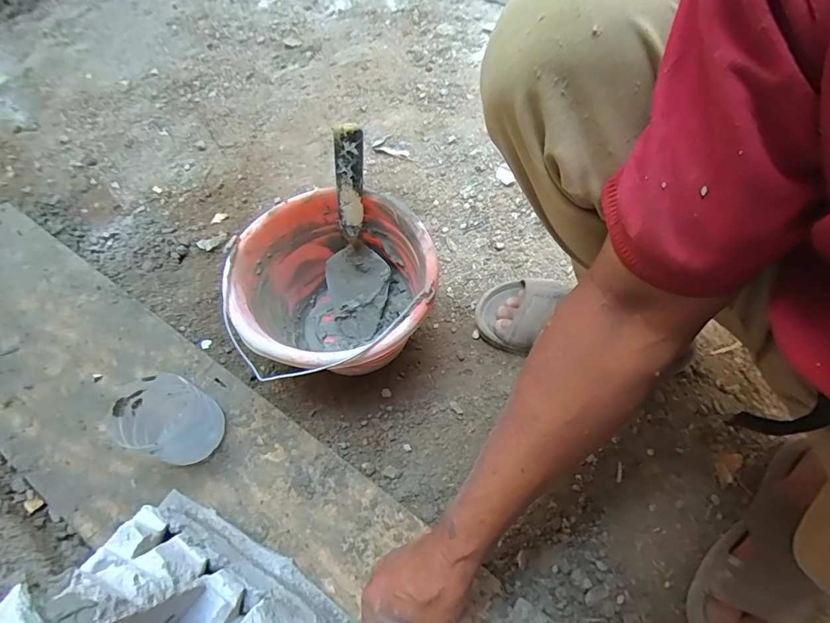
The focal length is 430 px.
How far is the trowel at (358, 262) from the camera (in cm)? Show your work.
Endpoints: (353, 123), (352, 307)
True span ≈ 23.7 cm
Span in pixels = sqrt((353 - 352)^2 + (307 - 123)^2) = 184 px
Depth = focal length * true span / span in pixels = 430 * 23.7 / 184 = 55.4 cm
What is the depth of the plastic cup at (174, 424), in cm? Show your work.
Endpoints: (108, 420), (226, 420)
True span ≈ 14.3 cm
Span in pixels = 226 - 108 = 118 px
Depth = focal length * true span / span in pixels = 430 * 14.3 / 118 = 52.1 cm
